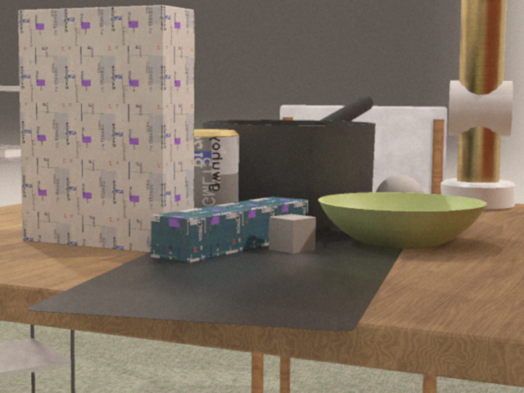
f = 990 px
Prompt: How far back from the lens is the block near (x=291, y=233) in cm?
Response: 92.4

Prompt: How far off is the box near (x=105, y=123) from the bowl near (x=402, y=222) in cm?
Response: 29.4

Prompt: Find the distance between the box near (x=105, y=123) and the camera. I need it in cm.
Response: 92.8

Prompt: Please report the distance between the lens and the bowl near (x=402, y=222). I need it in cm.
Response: 91.8

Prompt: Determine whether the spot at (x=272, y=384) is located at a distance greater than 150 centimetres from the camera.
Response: yes

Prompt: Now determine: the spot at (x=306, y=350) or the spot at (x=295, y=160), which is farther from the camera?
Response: spot at (x=295, y=160)

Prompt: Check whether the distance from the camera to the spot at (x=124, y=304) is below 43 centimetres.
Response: no

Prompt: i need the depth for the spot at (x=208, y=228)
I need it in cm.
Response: 88.6

